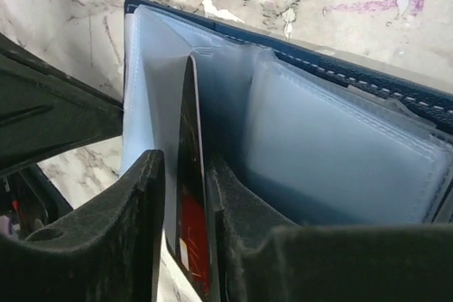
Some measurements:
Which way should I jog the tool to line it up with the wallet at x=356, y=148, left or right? right
